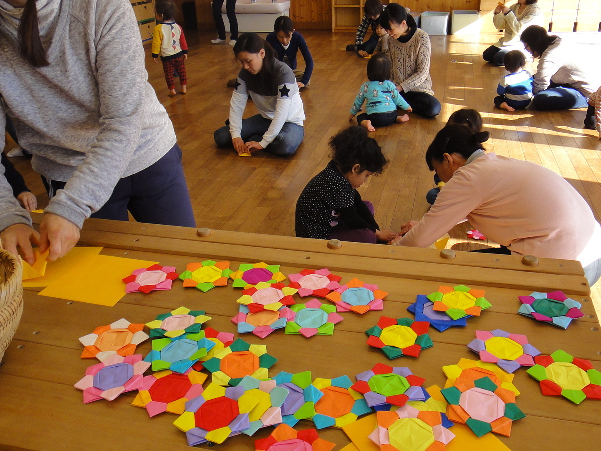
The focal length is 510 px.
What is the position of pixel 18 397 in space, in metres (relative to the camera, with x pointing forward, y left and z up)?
(0.82, 0.44, -0.27)

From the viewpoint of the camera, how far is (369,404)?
748 mm

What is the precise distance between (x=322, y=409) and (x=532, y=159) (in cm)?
285

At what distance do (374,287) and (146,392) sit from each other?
45 centimetres

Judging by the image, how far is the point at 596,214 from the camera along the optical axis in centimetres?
244

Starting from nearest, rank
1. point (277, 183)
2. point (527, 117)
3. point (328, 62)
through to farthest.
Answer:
1. point (277, 183)
2. point (527, 117)
3. point (328, 62)

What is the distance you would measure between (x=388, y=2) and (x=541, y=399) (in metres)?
7.81

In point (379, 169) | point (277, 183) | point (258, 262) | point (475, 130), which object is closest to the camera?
point (258, 262)

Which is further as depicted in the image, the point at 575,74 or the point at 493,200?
the point at 575,74

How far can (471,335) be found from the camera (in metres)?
0.87

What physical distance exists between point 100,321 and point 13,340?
0.15m

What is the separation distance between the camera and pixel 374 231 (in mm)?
2188

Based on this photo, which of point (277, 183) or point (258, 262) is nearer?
point (258, 262)

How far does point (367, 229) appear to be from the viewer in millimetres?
2151

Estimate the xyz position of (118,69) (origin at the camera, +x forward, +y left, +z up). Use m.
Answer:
(1.12, 0.39, 0.33)

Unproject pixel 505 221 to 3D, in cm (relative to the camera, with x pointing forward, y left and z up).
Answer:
(156, -64, 1)

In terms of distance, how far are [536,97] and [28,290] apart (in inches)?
161

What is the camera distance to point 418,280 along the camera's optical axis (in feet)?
3.40

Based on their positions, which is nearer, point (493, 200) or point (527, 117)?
point (493, 200)

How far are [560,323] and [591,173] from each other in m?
2.44

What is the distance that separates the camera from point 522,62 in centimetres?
411

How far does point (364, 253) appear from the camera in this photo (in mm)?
1133

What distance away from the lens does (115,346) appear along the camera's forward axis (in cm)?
91
